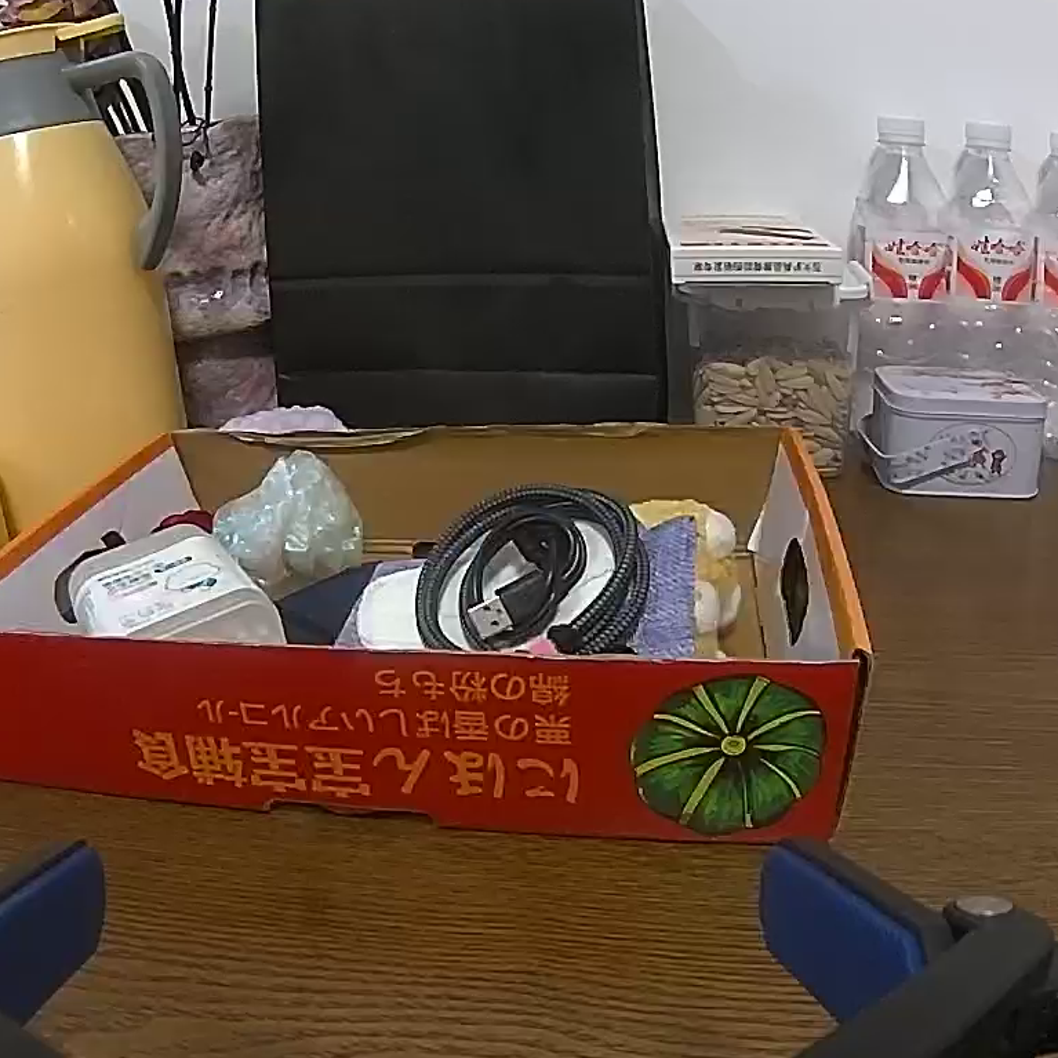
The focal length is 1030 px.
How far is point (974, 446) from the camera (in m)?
0.549
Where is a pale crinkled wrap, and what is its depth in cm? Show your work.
Location: (288, 512)
Endpoints: (258, 484), (331, 574)
Apparent span = sqrt((331 - 258)^2 + (574 - 484)^2) = 116 px
Physical span ≈ 5.1 cm
Depth = focal length * physical span / apparent span = 1030 * 5.1 / 116 = 45.3 cm
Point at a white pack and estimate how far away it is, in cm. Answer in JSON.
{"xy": [171, 588], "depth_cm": 36.4}
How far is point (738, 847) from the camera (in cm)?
31.3
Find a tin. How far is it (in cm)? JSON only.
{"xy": [957, 429], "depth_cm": 54.7}
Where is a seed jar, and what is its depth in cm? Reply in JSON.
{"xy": [757, 360], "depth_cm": 58.1}
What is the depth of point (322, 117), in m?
0.603
